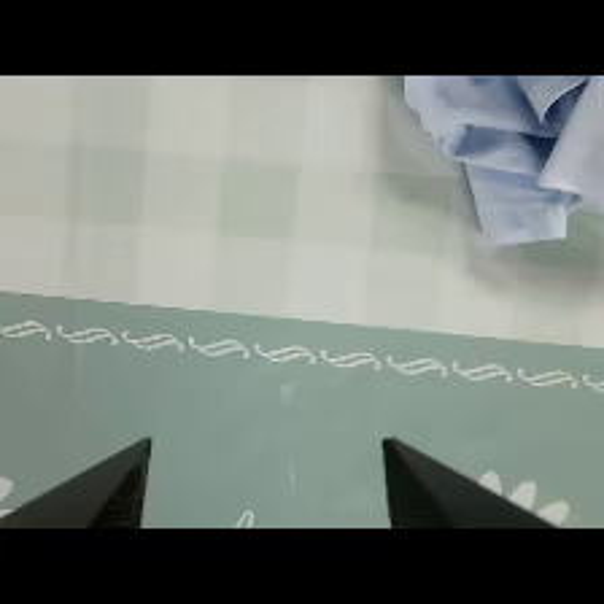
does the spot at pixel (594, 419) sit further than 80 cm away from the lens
no
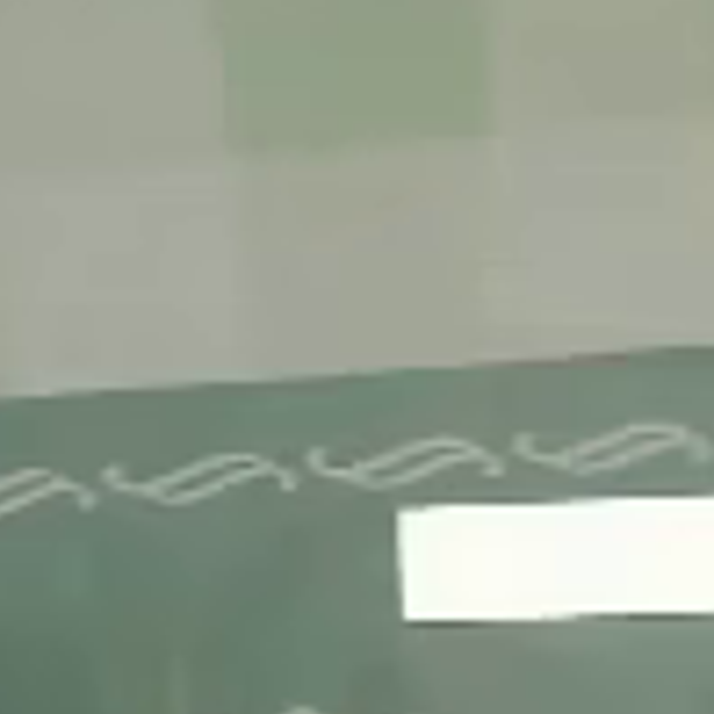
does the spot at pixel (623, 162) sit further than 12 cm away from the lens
yes
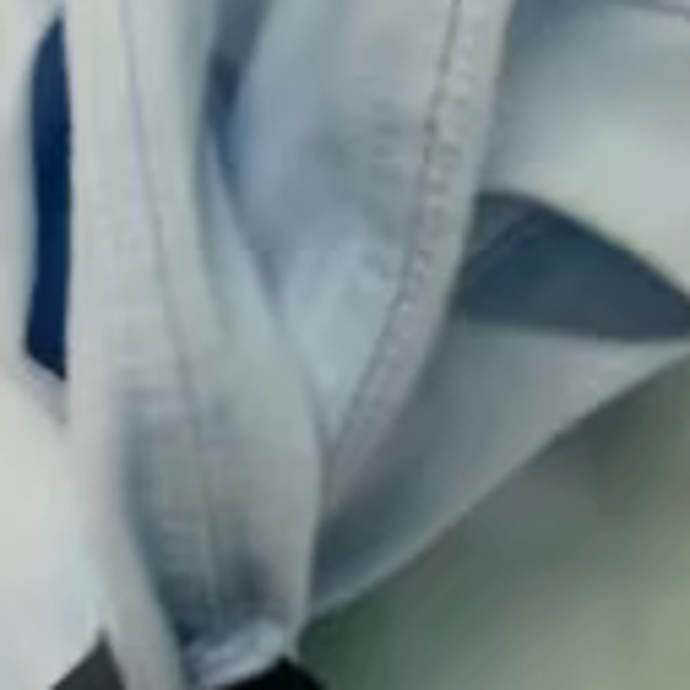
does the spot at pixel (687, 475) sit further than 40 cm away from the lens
no
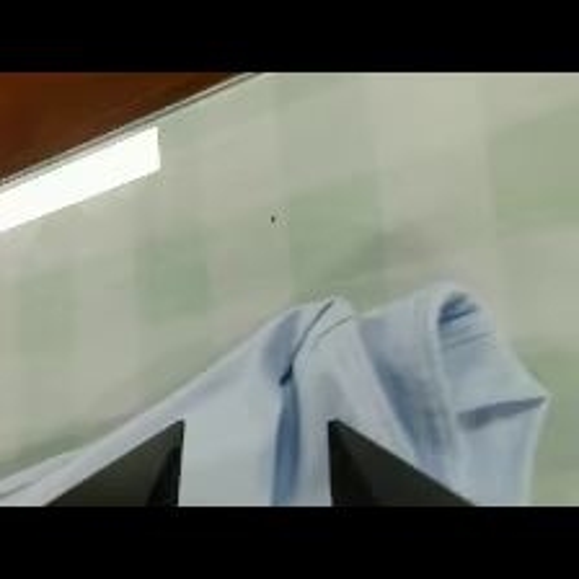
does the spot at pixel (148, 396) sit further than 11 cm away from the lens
yes
